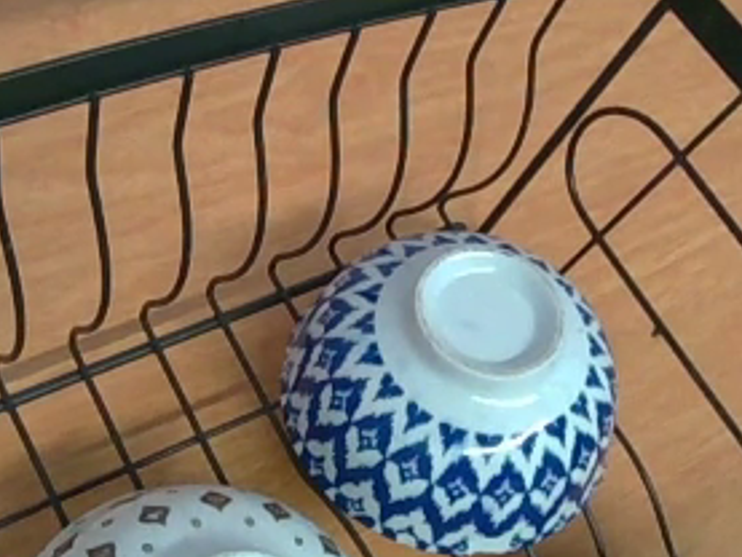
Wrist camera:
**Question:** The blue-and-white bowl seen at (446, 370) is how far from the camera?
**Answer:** 31.8 cm

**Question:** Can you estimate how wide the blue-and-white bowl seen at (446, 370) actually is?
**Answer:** 10.8 cm

